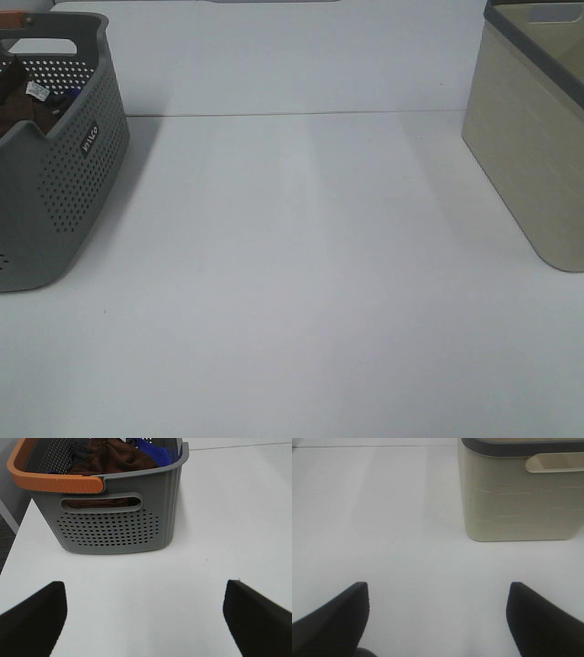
Question: Find the depth of the spot at pixel x=225, y=540.
A: 81.4 cm B: 46.1 cm
Answer: B

Question: How far is the dark brown towel near x=111, y=459 from the grey perforated basket near x=114, y=524?
A: 13.9 cm B: 7.0 cm C: 4.9 cm D: 9.9 cm
Answer: A

Question: Say which is more distant from the camera: the grey perforated basket near x=114, y=524 or the dark brown towel near x=111, y=459.
A: the grey perforated basket B: the dark brown towel
Answer: B

Question: Please report the distance between the lens and the spot at pixel x=135, y=601.
A: 110.0 cm B: 54.5 cm C: 77.4 cm D: 38.3 cm
Answer: D

